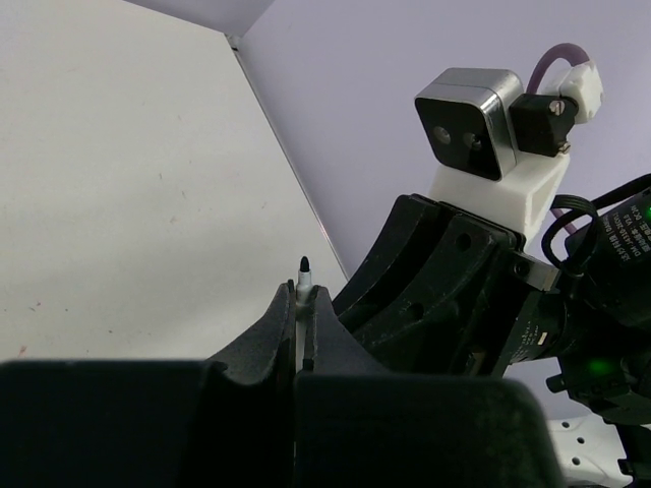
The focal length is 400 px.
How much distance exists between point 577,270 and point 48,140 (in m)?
0.497

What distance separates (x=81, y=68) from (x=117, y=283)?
0.285 m

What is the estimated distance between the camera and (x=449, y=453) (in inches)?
1.22

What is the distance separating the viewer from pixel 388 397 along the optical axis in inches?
1.33

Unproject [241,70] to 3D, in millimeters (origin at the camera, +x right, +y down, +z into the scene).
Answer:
(-161, -343, 772)

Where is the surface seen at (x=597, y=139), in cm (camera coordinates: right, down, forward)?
(39.2, -15.3, 56.4)

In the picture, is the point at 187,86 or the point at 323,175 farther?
the point at 323,175

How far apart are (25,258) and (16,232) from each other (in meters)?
0.027

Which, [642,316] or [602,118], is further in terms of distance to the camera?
[602,118]

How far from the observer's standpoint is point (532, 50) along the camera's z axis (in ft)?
1.907

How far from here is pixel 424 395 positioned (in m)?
0.034

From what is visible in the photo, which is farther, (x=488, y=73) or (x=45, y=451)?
(x=488, y=73)

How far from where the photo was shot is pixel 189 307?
0.475 m

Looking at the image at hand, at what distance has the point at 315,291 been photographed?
135mm

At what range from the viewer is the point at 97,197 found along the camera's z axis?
0.441 m

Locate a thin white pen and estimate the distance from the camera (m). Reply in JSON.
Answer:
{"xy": [303, 285], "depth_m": 0.140}

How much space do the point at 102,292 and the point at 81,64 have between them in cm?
30.1

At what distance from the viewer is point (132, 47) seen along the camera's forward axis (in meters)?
0.575
